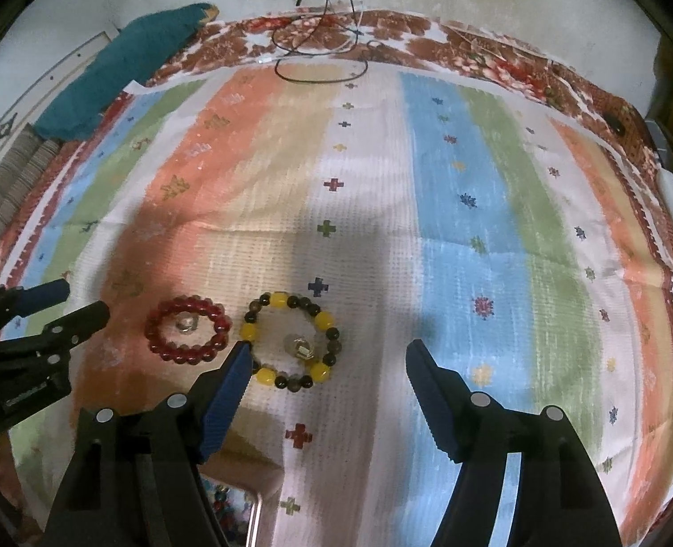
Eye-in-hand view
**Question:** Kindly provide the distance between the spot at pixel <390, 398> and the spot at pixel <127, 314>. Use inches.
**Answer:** approximately 9.4 in

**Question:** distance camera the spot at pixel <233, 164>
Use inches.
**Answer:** approximately 11.2 in

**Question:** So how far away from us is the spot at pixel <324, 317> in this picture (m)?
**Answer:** approximately 0.202 m

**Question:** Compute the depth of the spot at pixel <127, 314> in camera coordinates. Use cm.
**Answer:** approximately 19.8 cm

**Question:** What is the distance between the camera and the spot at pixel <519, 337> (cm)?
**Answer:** approximately 19.2 cm

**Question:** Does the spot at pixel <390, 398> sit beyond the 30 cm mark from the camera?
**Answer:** no

